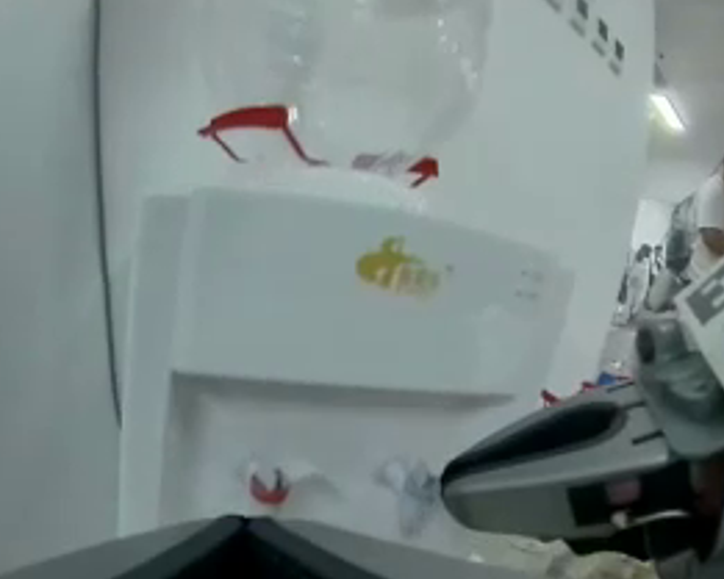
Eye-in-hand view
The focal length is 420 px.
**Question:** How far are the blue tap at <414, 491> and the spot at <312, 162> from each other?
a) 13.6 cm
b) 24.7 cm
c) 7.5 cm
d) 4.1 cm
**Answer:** b

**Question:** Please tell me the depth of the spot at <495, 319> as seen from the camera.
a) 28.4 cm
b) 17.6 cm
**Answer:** a

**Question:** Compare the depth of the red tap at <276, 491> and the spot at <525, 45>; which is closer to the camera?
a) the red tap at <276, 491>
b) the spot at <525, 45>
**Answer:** a

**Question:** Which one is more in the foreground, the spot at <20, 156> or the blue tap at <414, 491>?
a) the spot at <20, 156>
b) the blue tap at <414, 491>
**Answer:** b

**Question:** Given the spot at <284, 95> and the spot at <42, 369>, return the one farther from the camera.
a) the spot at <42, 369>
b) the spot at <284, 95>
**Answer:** a

